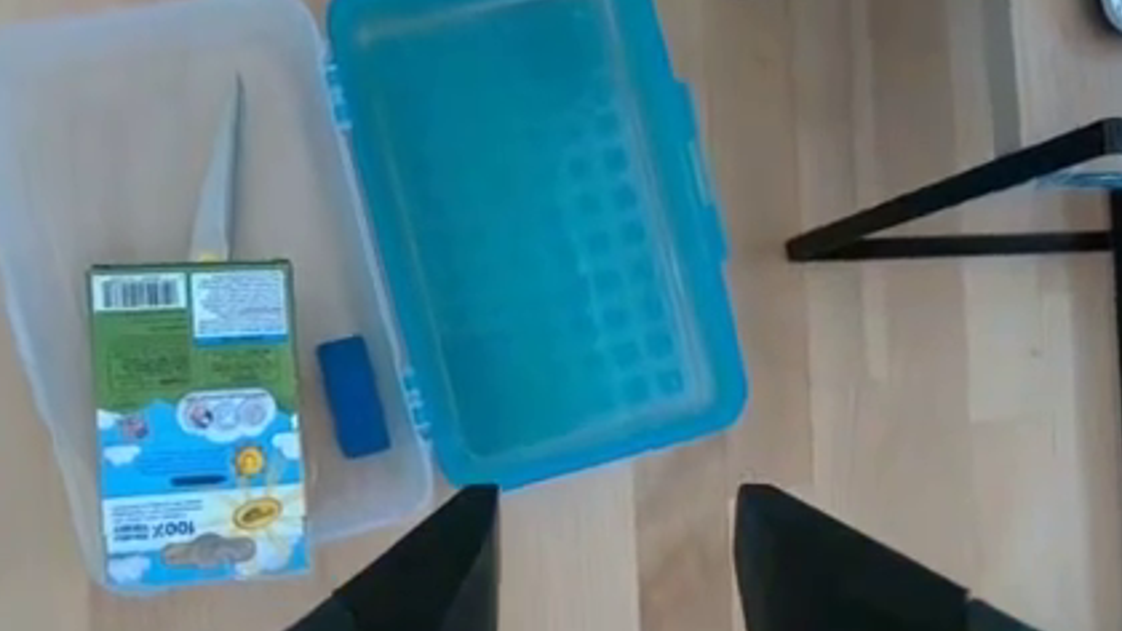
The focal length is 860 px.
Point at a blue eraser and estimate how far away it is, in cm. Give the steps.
Position in the image: (353, 399)
Opposite edges: (339, 341), (368, 455)
Span in the image = √((368 - 339)² + (455 - 341)²) = 118 px
Physical span ≈ 4.9 cm
Distance from the camera = focal length × physical span / span in the image = 860 × 4.9 / 118 = 35.7 cm
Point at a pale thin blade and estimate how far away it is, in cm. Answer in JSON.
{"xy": [217, 167], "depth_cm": 35.7}
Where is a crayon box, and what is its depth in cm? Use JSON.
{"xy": [199, 421], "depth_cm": 31.4}
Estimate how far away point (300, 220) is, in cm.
36.6
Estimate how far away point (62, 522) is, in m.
0.34
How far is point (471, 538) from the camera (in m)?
0.09
